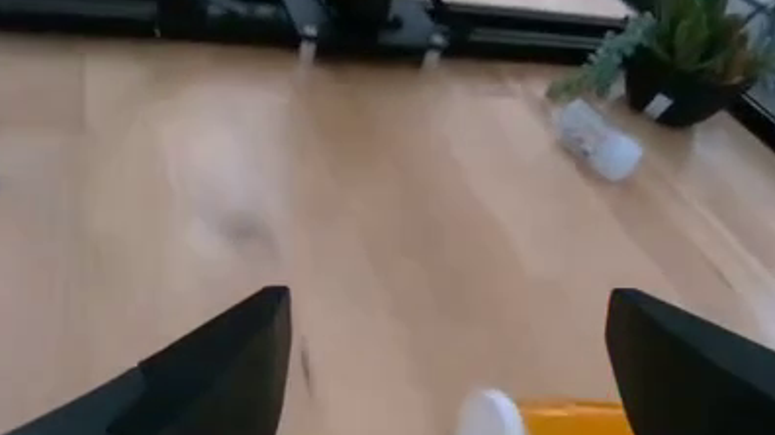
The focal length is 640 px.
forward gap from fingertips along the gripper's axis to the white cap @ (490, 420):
0.112 meters
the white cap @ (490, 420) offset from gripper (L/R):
right by 0.030 meters
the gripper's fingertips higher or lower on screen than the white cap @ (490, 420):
higher
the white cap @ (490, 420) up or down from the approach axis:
down
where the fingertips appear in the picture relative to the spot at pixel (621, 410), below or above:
above
